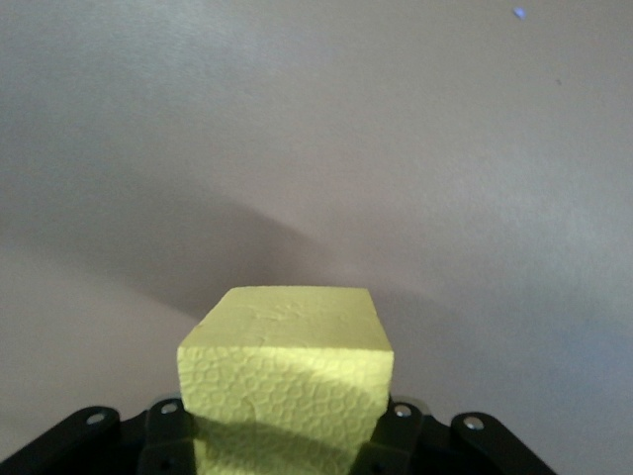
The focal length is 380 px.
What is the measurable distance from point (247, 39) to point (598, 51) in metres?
0.18

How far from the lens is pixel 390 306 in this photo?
230mm

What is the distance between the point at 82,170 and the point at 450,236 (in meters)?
0.21

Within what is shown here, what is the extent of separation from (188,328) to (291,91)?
155mm

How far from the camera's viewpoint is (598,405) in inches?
9.38

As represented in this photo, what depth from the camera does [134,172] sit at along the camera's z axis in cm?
21.9

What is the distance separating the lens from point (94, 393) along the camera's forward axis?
0.840ft

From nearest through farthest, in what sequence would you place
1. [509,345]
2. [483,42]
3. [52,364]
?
[483,42]
[509,345]
[52,364]

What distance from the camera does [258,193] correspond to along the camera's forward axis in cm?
21.8

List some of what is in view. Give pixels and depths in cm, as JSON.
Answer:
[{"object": "yellow block", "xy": [287, 366], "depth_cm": 10.6}]

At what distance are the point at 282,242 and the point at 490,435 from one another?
14.9cm

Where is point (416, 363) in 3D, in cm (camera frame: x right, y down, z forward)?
(6.1, 7.6, 23.8)

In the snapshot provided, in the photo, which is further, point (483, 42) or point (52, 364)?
point (52, 364)

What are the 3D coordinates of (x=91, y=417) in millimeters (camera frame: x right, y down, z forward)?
(-64, 49, 106)

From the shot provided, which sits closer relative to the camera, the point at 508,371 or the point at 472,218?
the point at 472,218

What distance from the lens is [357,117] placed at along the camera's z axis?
20.5 cm

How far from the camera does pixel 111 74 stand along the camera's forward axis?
207 millimetres

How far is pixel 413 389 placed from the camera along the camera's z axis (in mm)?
242
